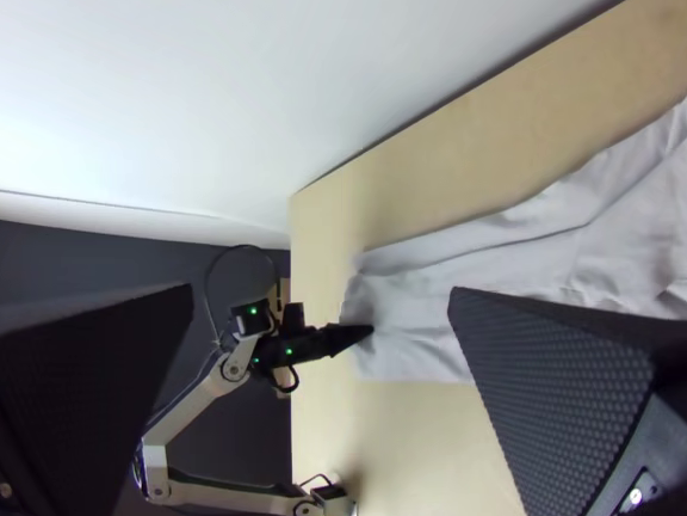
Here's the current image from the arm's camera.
**How far does the camera sit from the spot at pixel (627,223) (inches)?**
The depth is 12.1 inches.

**Find the distance between the spot at pixel (179,130) and the camera. (Unit: inches)**
25.7 inches or so.

**Length of the straight line joining the spot at pixel (179,130) and the spot at pixel (627,223) (inches)?**
Just about 26.6 inches.

